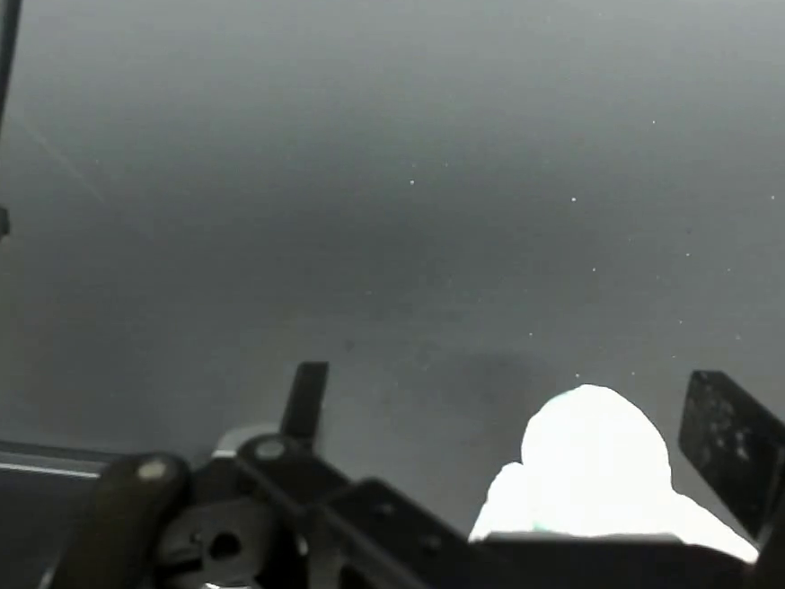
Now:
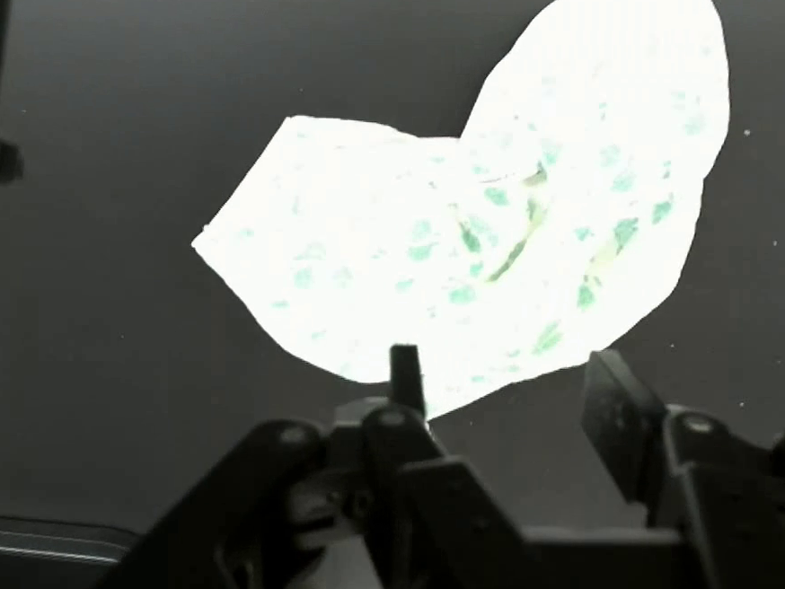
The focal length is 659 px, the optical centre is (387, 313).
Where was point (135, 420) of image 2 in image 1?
[154, 376]
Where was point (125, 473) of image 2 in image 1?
[143, 415]
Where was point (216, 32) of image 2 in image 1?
[231, 115]
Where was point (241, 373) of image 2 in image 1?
[234, 344]
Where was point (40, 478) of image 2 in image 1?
[78, 418]
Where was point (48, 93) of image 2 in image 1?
[112, 147]
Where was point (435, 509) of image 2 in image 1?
on the gripper
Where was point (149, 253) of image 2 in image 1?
[174, 257]
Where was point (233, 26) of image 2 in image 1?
[243, 112]
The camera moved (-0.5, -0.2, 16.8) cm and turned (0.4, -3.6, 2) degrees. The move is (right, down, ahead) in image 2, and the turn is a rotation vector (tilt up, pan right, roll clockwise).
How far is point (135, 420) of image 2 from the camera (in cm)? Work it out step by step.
Match in image 1: (154, 376)
Lens distortion: small
With the camera's turn undone = (154, 376) rotated by (-0.4, 3.6, -2) degrees = (202, 387)
Shift in x = 202 - 135 = 67 px
Pixels from centre = 202 - 387 = -185 px
Depth = (focal length · move right - pixels from centre · move ahead) / shift = (659 · (-0.5) - (-185) · 16.8) / 67 = (-329.5 - (-3108)) / 67 = 2778.5 / 67 = 41.5 cm
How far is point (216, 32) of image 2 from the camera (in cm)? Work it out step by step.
Match in image 1: (231, 115)
Lens distortion: small
With the camera's turn undone = (231, 115) rotated by (-0.4, 3.6, -2) degrees = (268, 127)
Shift in y = 127 - 32 = 95 px
Pixels from centre = 127 - 313 = -186 px
Depth = (focal length · move down - pixels from centre · move ahead) / shift = (659 · (-0.2) - (-186) · 16.8) / 95 = (-131.8 - (-3124.8)) / 95 = 2993 / 95 = 31.5 cm
